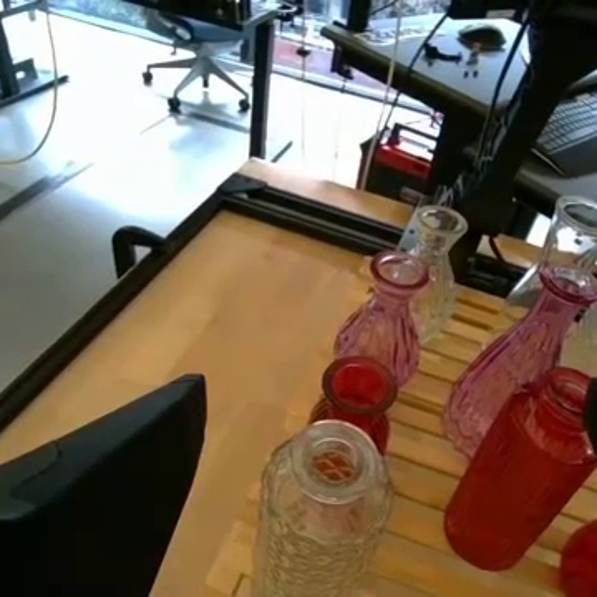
Which half of the photo, left or right, would you crop off to get rid of the red vase located at (533, 463)?
Right.

If the gripper's lateral error is its position minus the red vase located at (533, 463)'s, with rightward positive in the camera view, is that error positive or negative?
Negative.

If a gradient fades the image to black at its bottom edge, which of the red vase located at (533, 463) or the tall pink vase located at (518, 357) would be dimmed more?
The red vase.

